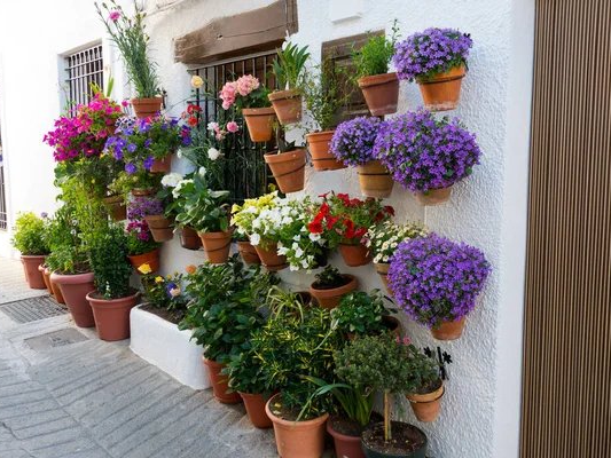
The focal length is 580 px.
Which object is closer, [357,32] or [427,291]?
[427,291]

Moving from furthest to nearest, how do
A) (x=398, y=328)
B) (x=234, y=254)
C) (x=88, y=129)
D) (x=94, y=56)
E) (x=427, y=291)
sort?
(x=94, y=56), (x=88, y=129), (x=234, y=254), (x=398, y=328), (x=427, y=291)

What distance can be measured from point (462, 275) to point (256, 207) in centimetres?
178

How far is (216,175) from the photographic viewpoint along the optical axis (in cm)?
519

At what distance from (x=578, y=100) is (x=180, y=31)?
3.84 m

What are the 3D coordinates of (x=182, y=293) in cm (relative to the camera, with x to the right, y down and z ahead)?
(-118, 62, 557)

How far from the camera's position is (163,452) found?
3.82 metres

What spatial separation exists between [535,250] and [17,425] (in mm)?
3762

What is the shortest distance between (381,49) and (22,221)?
6.30 meters

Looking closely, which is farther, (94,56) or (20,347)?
(94,56)

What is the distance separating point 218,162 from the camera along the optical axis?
5.28 metres

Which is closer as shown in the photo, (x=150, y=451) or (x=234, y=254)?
(x=150, y=451)

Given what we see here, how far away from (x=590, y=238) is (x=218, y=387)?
2.79 m

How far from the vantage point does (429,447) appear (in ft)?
11.3

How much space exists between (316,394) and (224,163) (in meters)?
2.61

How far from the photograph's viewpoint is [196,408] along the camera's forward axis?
437cm

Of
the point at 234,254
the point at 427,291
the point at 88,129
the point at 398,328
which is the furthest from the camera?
the point at 88,129

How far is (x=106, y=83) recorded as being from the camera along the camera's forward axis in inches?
261

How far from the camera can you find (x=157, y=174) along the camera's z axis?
5670 mm

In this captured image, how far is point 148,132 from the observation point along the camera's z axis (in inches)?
208

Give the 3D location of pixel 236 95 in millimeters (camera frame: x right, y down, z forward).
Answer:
(-528, -1025, 4457)

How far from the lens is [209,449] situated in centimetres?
383

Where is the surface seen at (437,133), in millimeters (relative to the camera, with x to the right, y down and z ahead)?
(659, -479, 2896)
